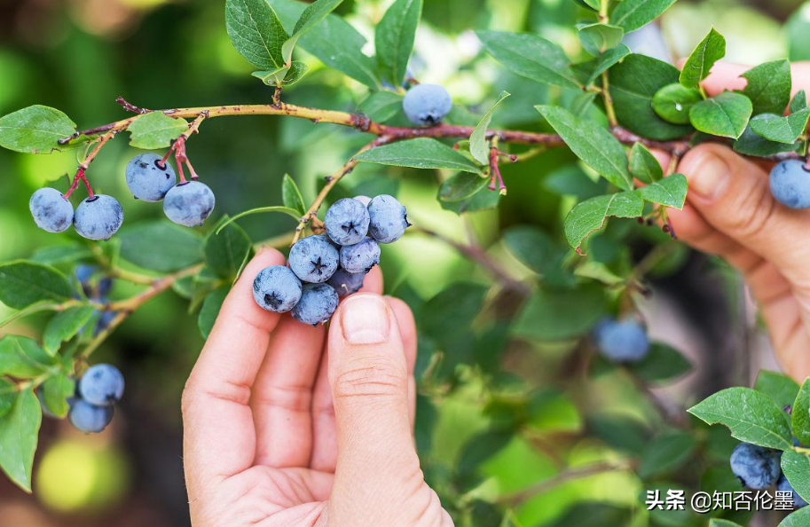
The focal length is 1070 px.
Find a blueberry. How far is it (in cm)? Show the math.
Location: (622, 340)
Endpoints: (593, 332), (648, 349)
Apparent size = √((648 - 593)² + (349 - 332)²) = 58 px
Actual size ≈ 1.5 cm
Depth = focal length × actual size / apparent size = 1070 × 1.5 / 58 = 27.7 cm
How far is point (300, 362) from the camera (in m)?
0.229
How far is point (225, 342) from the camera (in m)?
0.208
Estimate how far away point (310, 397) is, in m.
0.239
